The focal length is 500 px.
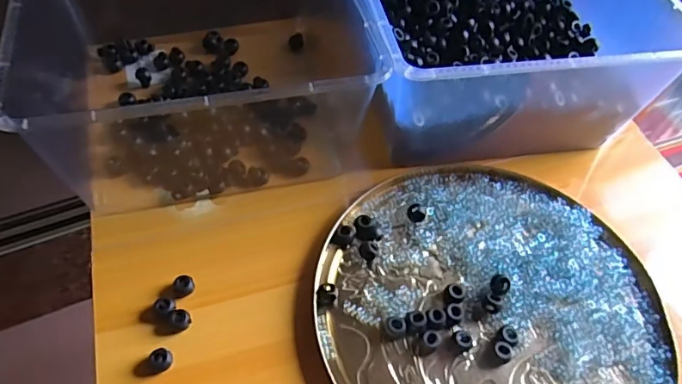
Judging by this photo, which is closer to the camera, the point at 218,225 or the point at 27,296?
the point at 218,225

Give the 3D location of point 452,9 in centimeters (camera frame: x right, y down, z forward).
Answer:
(12.1, -19.7, 55.4)

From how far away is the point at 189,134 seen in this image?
0.509 metres

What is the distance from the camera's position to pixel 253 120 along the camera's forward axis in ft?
1.751

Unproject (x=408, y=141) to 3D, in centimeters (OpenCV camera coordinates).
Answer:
(6.4, -4.8, 48.7)

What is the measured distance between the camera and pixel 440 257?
460 mm

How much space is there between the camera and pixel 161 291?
42.3 centimetres

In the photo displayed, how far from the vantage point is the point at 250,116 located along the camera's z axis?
21.20 inches

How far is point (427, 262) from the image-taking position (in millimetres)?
457

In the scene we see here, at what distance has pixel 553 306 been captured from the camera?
43.3 centimetres

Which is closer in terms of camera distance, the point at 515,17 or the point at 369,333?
the point at 369,333

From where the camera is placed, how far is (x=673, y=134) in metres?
1.130

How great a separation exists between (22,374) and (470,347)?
2.703 feet

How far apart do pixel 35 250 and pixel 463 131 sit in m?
0.894

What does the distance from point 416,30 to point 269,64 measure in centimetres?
17.8

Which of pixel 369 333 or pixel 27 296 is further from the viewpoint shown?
pixel 27 296

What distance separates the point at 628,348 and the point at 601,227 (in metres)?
0.114

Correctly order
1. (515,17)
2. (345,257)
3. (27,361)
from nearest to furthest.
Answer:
(345,257) < (515,17) < (27,361)

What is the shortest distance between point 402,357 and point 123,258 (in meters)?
0.253

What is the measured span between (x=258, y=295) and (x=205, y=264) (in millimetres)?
57

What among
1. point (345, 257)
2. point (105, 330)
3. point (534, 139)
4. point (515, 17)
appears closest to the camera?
point (105, 330)

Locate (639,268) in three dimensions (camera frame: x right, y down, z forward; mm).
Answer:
(270, 69, 461)

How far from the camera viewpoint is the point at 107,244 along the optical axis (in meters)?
0.441
